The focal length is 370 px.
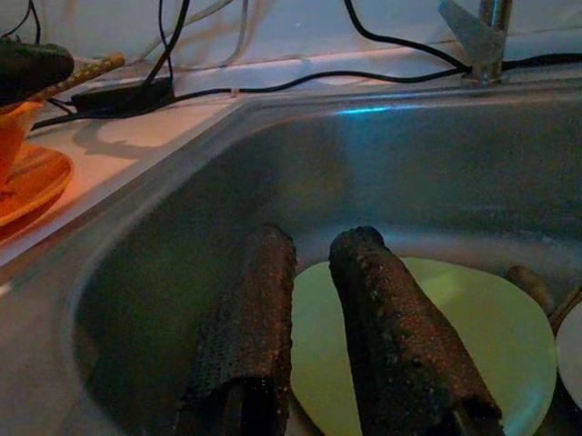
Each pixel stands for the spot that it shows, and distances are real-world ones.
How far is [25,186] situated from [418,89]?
14.55 inches

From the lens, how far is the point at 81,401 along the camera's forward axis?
0.126m

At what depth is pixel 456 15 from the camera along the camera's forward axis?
321 millimetres

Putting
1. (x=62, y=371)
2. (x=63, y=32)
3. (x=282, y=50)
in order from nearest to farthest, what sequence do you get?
(x=62, y=371), (x=282, y=50), (x=63, y=32)

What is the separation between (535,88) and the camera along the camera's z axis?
338 millimetres

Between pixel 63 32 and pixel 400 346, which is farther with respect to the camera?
pixel 63 32

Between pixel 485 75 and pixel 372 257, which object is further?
pixel 485 75

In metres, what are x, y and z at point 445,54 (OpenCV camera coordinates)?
(0.168, -0.172, 0.389)

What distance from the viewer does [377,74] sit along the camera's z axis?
0.428 m

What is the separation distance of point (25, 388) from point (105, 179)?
0.194m

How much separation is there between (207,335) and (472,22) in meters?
0.365

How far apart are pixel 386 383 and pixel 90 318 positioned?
0.523ft

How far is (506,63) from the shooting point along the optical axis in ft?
1.269

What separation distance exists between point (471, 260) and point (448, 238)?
1.31 inches

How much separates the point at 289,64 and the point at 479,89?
0.741ft

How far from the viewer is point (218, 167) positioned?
313 mm

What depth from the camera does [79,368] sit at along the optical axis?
0.469 feet

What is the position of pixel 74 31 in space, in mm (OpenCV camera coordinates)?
(-314, -264, 520)

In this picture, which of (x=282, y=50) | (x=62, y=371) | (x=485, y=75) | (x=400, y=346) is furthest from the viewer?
(x=282, y=50)

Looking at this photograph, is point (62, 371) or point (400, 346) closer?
point (400, 346)

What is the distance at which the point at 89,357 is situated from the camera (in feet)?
0.514

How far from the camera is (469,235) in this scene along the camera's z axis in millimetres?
405

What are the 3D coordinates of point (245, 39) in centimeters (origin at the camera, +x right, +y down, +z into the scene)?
(-5.7, -22.3, 46.1)
